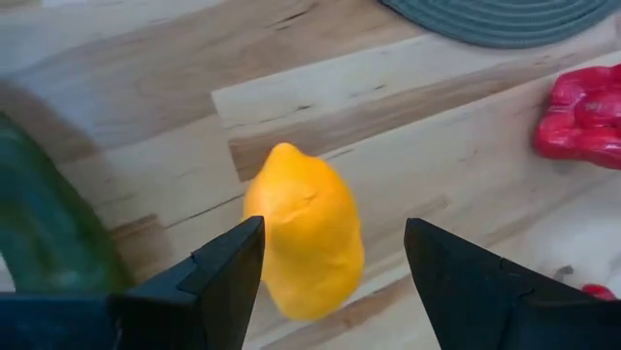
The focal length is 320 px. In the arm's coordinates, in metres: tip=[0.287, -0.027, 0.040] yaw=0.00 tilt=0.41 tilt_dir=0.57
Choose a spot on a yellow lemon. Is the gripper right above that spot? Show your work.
Yellow lemon: at (303, 233)
Where the gripper would land: (327, 223)
Error right in the image ≈ -0.010 m
Error up in the image ≈ -0.004 m
Image right, in the arm's axes = (cos(yaw), sin(yaw)) = (cos(0.00), sin(0.00)) = (1.000, 0.000)
Image up, in the arm's axes = (-sin(yaw), cos(yaw)) = (0.000, 1.000)
Move = error right × image right + error up × image up = -0.010 × (1.000, 0.000) + (-0.004) × (0.000, 1.000) = (-0.010, -0.004) m
New position = tip + move = (0.287, -0.027) + (-0.010, -0.004) = (0.277, -0.031) m
Distance to move = √((-0.010)² + (-0.004)²) = 0.011 m
Lined up (within 0.02 m)? 0.011 < 0.02, so yes
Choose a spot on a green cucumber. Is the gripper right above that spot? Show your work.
Green cucumber: at (39, 242)
Where the gripper would land: (327, 223)
Error right in the image ≈ -0.099 m
Error up in the image ≈ -0.002 m
Image right, in the arm's axes = (cos(yaw), sin(yaw)) = (cos(0.00), sin(0.00)) = (1.000, 0.000)
Image up, in the arm's axes = (-sin(yaw), cos(yaw)) = (0.000, 1.000)
Move = error right × image right + error up × image up = -0.099 × (1.000, 0.000) + (-0.002) × (0.000, 1.000) = (-0.099, -0.002) m
New position = tip + move = (0.287, -0.027) + (-0.099, -0.002) = (0.188, -0.029) m
Distance to move = √((-0.099)² + (-0.002)²) = 0.099 m
Lined up (within 0.02 m)? 0.099 ≥ 0.02, so no
